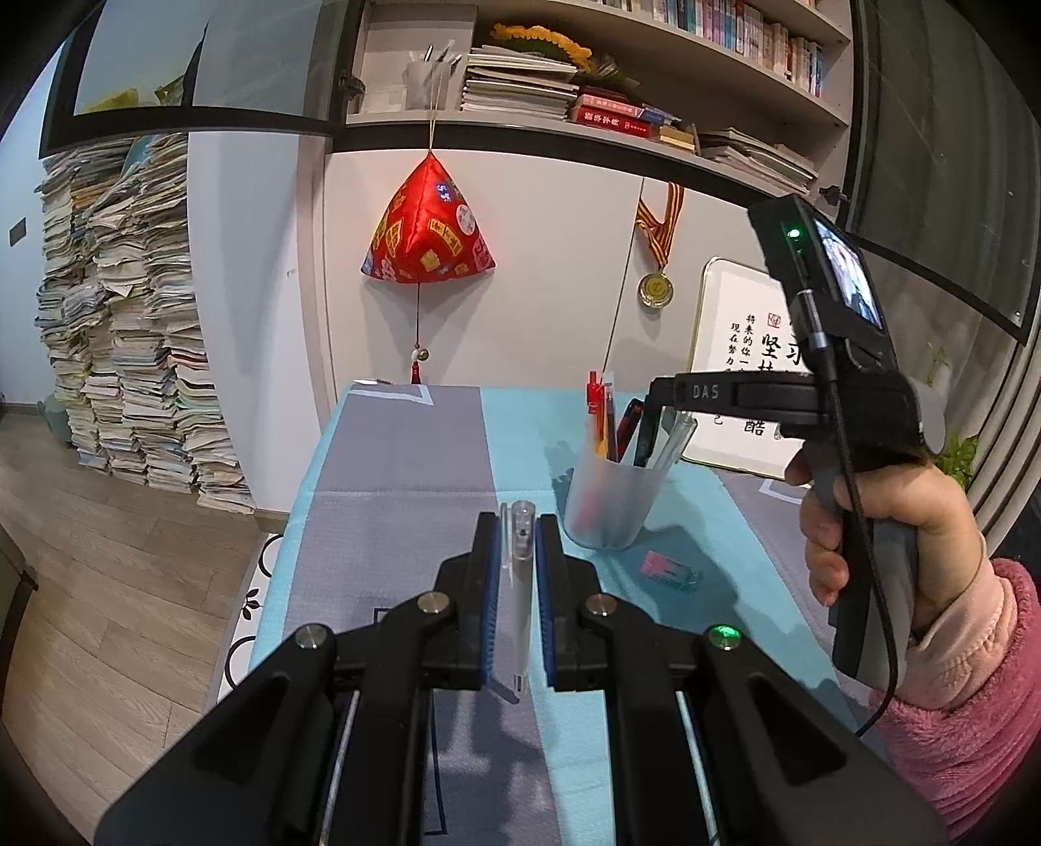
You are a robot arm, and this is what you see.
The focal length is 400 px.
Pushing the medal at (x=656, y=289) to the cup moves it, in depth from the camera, closer
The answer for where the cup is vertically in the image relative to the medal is down.
